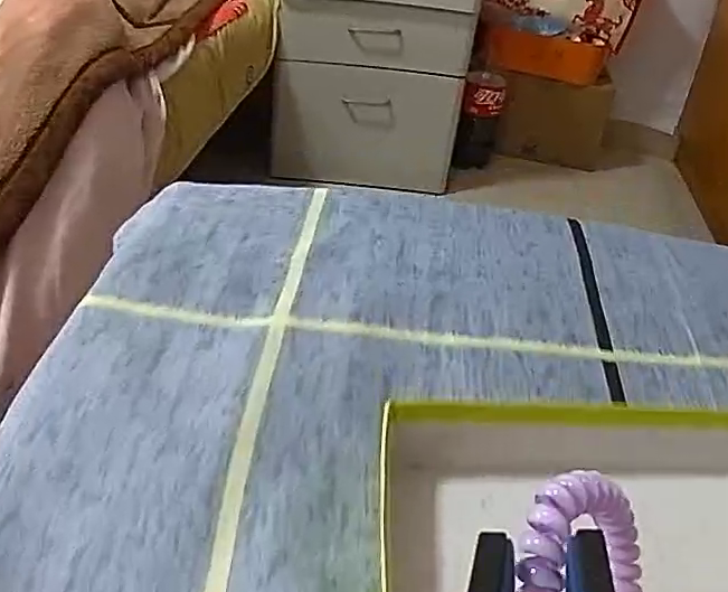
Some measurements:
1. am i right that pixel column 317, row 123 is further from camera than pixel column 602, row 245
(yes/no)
Yes.
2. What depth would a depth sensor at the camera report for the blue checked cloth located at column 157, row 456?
250 millimeters.
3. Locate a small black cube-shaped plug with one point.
No small black cube-shaped plug in view, so I can't say.
